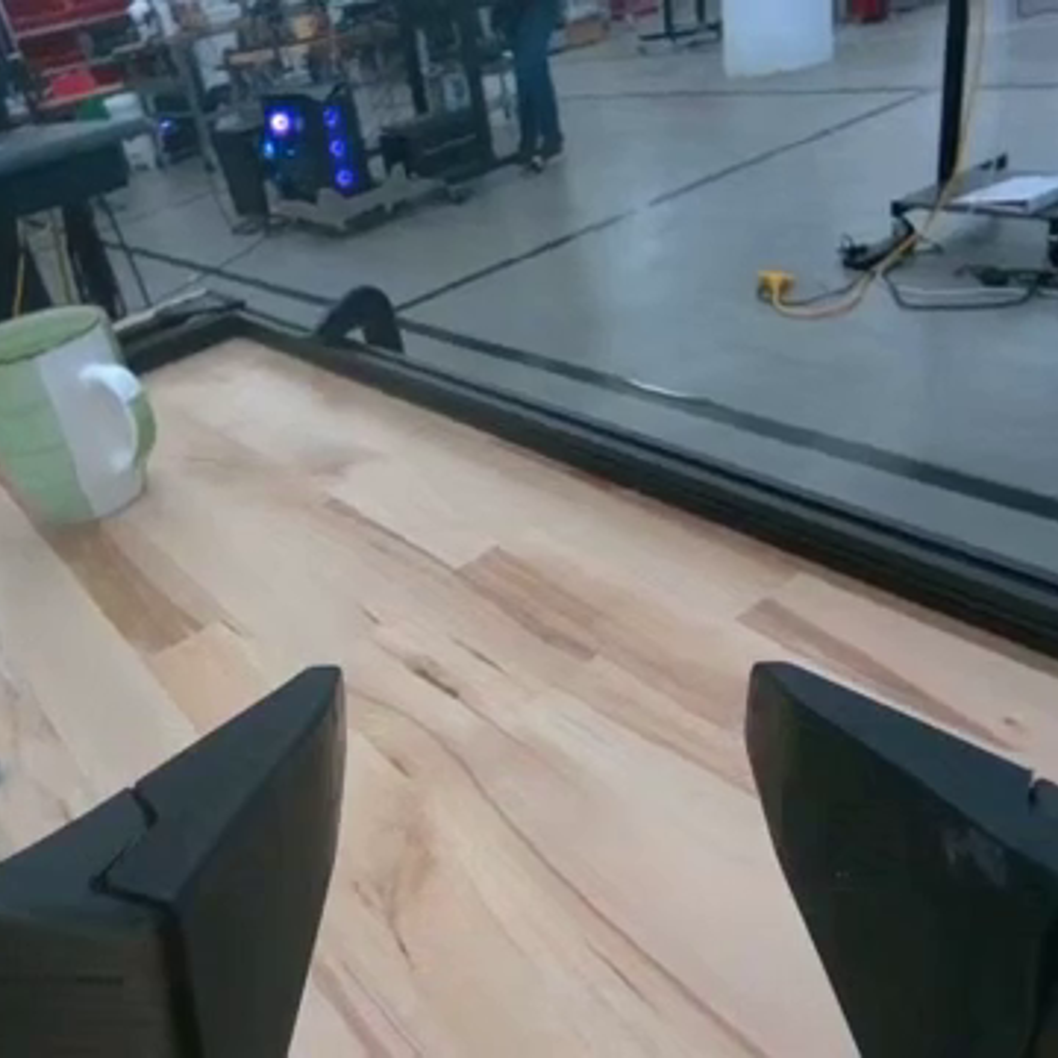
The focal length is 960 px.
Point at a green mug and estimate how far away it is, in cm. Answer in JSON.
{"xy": [51, 395], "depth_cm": 49.3}
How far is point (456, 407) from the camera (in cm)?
56.8
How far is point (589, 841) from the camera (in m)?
0.29
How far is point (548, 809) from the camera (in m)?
0.30
